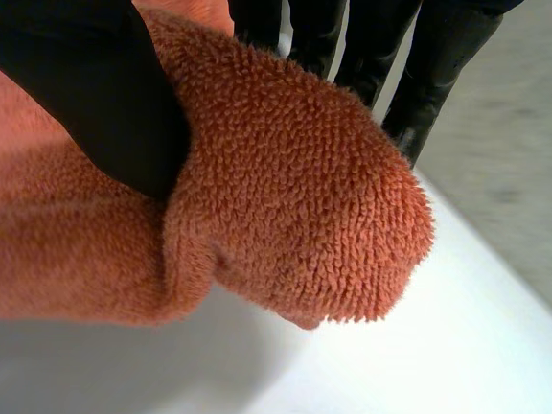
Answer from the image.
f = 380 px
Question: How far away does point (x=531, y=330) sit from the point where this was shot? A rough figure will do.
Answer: From where the picture was taken, point (x=531, y=330) is about 46cm away.

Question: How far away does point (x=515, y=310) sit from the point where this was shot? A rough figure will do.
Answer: From where the picture was taken, point (x=515, y=310) is about 47cm away.

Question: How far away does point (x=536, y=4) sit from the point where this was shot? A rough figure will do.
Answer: From where the picture was taken, point (x=536, y=4) is about 53cm away.

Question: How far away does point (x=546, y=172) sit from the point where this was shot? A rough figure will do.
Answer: From where the picture was taken, point (x=546, y=172) is about 55cm away.

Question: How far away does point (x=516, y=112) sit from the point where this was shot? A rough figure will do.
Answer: From where the picture was taken, point (x=516, y=112) is about 56cm away.

